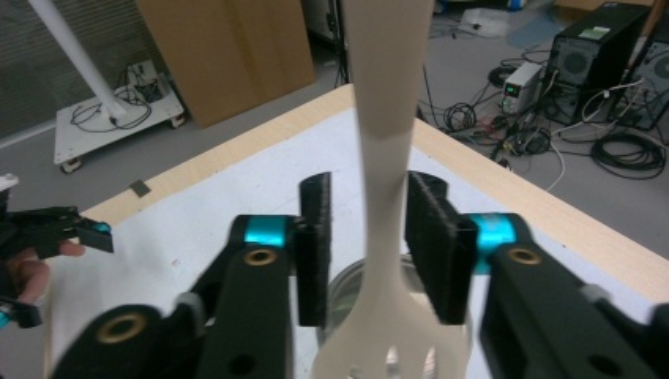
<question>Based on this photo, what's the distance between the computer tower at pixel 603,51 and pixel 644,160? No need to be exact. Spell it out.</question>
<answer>forty-three centimetres</answer>
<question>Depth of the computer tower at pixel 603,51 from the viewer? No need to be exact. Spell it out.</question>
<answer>one hundred twenty-six centimetres</answer>
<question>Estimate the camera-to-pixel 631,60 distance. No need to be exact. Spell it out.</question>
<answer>one hundred forty-nine centimetres</answer>
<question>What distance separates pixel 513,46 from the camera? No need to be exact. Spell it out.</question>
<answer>two hundred seven centimetres</answer>
